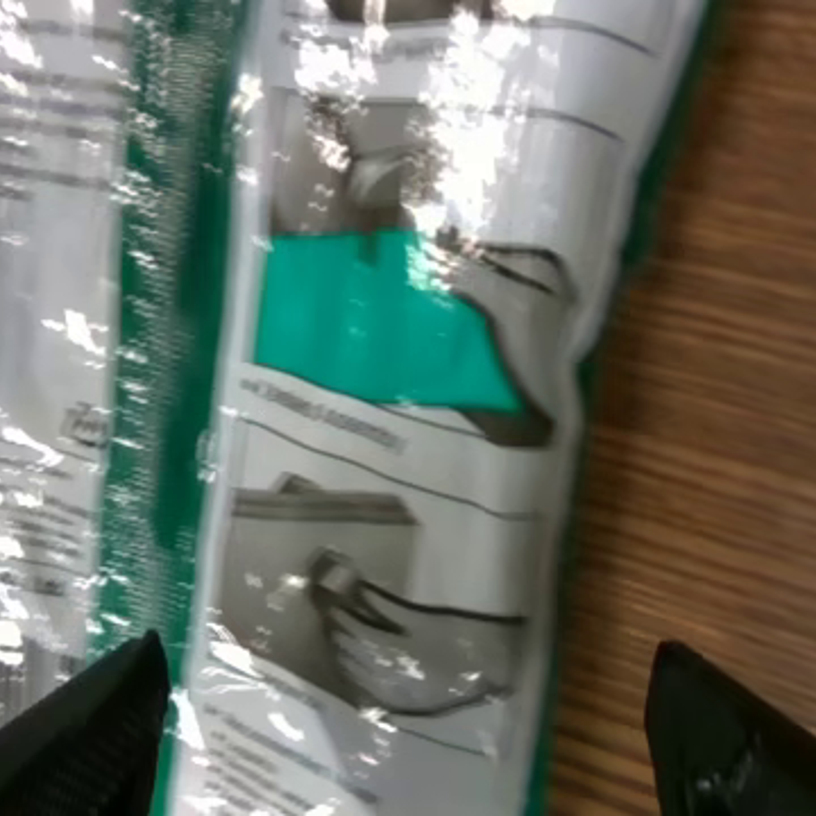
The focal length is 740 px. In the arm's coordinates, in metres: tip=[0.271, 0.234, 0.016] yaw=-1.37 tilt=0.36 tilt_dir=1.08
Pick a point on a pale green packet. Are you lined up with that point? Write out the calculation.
Pale green packet: pixel (248, 236)
Going straight down, the gripper lands at: (424, 638)
Error right in the image ≈ -0.027 m
Error up in the image ≈ 0.057 m
Image right, in the arm's axes = (cos(yaw), sin(yaw)) = (cos(-1.37), sin(-1.37)) = (0.199, -0.980)
Image up, in the arm's axes = (-sin(yaw), cos(yaw)) = (0.980, 0.199)
Move = error right × image right + error up × image up = -0.027 × (0.199, -0.980) + 0.057 × (0.980, 0.199) = (0.050, 0.038) m
New position = tip + move = (0.271, 0.234) + (0.050, 0.038) = (0.321, 0.272) m
Length of the move = √(0.050² + 0.038²) = 0.063 m
Lined up (within 0.02 m)? 0.063 ≥ 0.02, so no
